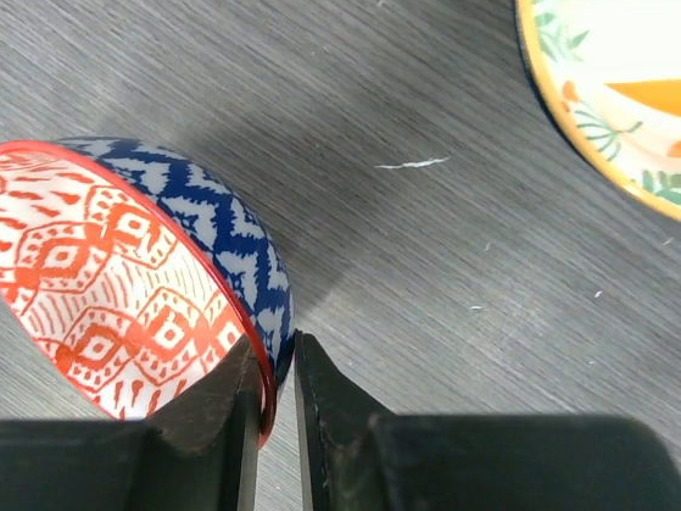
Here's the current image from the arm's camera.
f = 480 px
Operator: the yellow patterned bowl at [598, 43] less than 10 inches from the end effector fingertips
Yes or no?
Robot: yes
